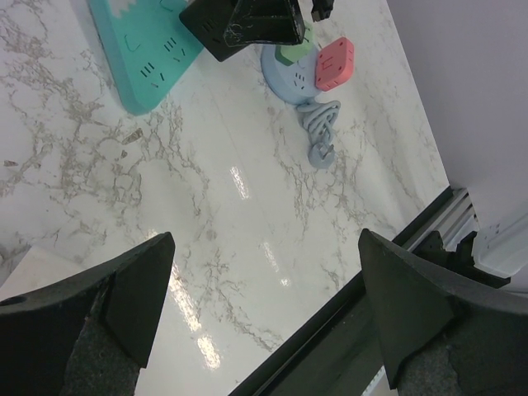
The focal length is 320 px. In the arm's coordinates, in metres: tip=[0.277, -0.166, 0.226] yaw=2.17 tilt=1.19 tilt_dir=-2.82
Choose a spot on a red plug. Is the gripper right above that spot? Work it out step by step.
Red plug: pixel (334, 69)
Spot straight below the gripper: (145, 257)
Gap right in the picture ≈ 0.209 m
Gap up in the picture ≈ 0.252 m
Picture right, in the arm's axes = (cos(yaw), sin(yaw)) = (cos(2.17), sin(2.17)) = (-0.564, 0.826)
Picture up, in the arm's axes = (-sin(yaw), cos(yaw)) = (-0.826, -0.564)
Move = gap right × picture right + gap up × picture up = 0.209 × (-0.564, 0.826) + 0.252 × (-0.826, -0.564) = (-0.326, 0.031) m
Goal = tip + move = (0.277, -0.166) + (-0.326, 0.031) = (-0.049, -0.135) m
Length of the move = √((-0.326)² + 0.031²) = 0.327 m
Lined up (within 0.02 m)? 0.327 ≥ 0.02, so no
